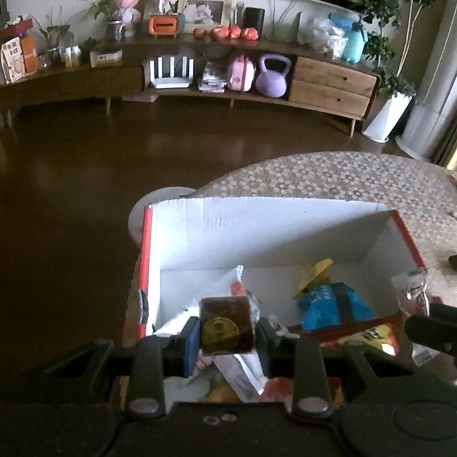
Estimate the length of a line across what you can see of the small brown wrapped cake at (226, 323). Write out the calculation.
True size ≈ 2.9 cm
Edge pixels: (225, 296), (228, 354)
Size in the image = √((228 - 225)² + (354 - 296)²) = 58 px
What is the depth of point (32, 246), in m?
0.972
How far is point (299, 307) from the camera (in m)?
0.332
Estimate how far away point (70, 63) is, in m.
1.276
